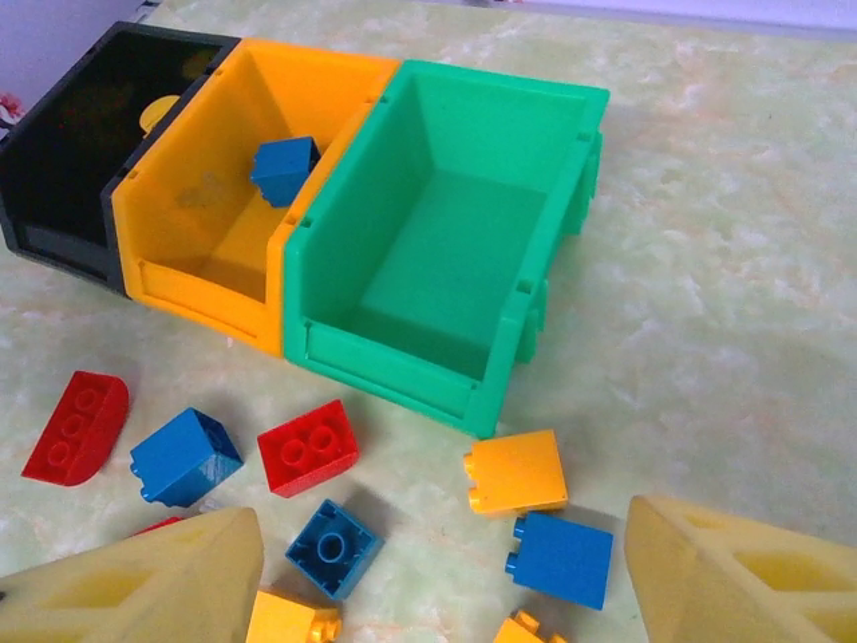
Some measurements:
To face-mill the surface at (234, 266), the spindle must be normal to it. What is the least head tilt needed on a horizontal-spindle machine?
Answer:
around 89 degrees
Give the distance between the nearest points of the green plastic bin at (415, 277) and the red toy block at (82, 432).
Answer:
around 11.0 centimetres
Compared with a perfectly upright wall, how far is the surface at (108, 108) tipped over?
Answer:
around 0 degrees
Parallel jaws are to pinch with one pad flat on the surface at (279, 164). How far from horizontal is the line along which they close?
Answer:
around 88 degrees
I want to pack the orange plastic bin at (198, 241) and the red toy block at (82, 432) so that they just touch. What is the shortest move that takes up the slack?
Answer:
around 4.6 centimetres
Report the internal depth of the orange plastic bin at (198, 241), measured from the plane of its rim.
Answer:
around 7.6 centimetres
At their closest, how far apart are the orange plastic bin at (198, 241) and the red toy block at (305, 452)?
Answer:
around 3.5 centimetres
